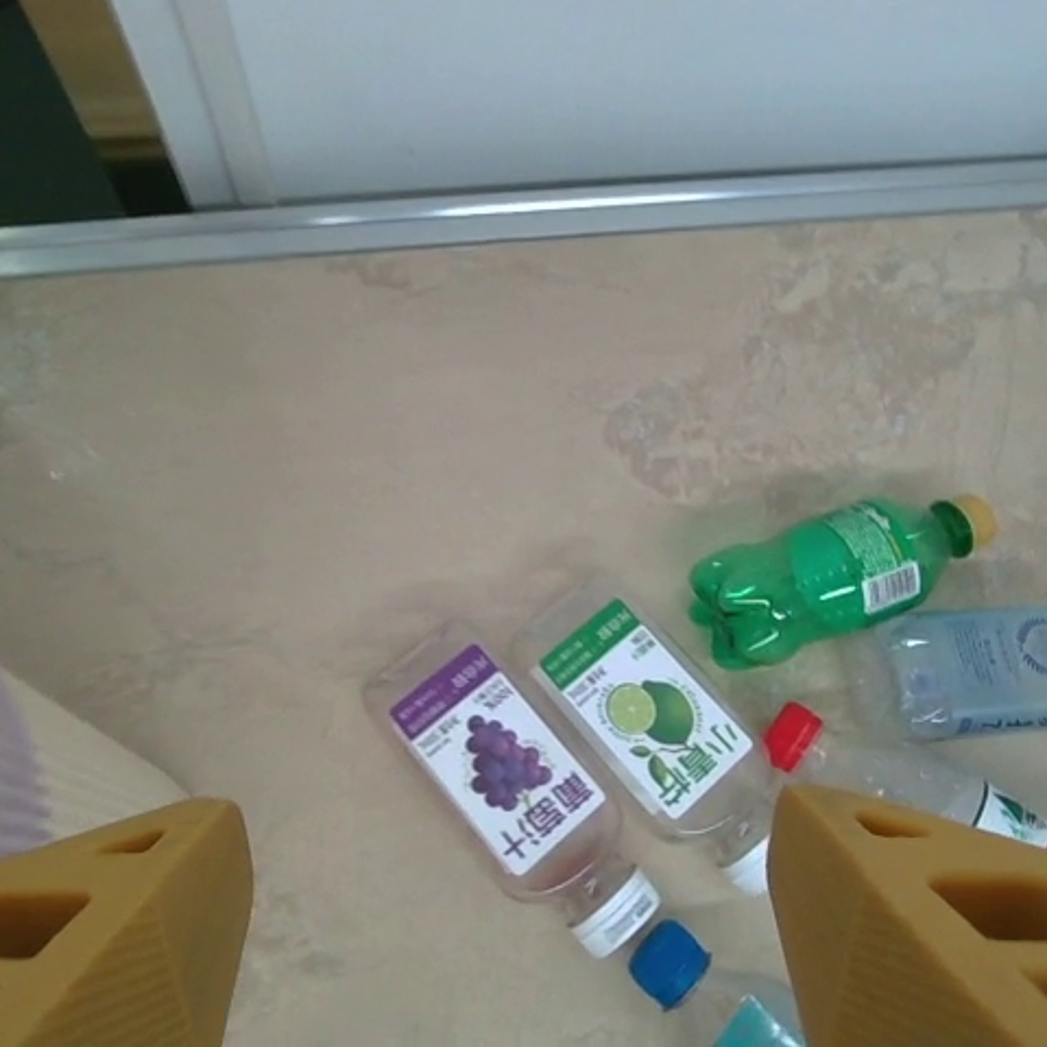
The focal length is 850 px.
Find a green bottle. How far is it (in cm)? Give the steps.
Location: (860, 566)
Opposite edges: (825, 515), (864, 626)
Span in the image = √((864 - 825)² + (626 - 515)²) = 118 px
Physical span ≈ 5.7 cm
Depth = focal length × physical span / span in the image = 850 × 5.7 / 118 = 41.1 cm
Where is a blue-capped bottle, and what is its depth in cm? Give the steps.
Location: (936, 675)
Opposite edges: (1021, 607), (1033, 726)
Span in the image = √((1033 - 1021)² + (726 - 607)²) = 120 px
Physical span ≈ 5.6 cm
Depth = focal length × physical span / span in the image = 850 × 5.6 / 120 = 39.7 cm
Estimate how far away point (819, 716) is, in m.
0.401
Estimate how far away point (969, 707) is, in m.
0.385
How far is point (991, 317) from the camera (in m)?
0.538
